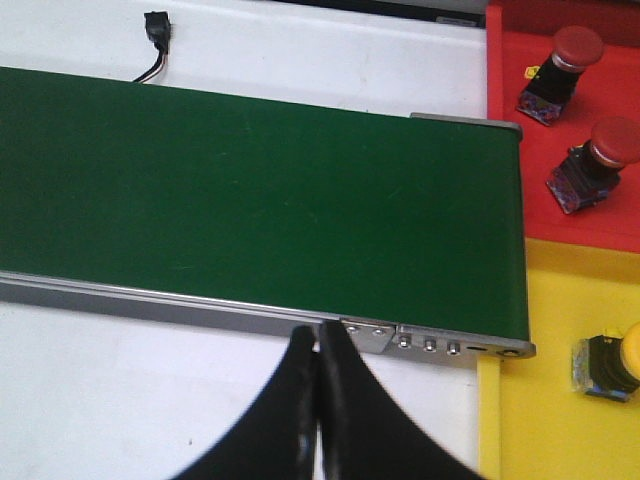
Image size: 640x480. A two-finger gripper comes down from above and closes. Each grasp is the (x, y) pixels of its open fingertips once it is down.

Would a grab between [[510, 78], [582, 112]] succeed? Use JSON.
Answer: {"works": false, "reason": "slips"}

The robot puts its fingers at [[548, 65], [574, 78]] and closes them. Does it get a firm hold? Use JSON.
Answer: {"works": false, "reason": "too_narrow"}

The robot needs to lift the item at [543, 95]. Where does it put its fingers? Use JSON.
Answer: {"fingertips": [[526, 55], [596, 89]]}

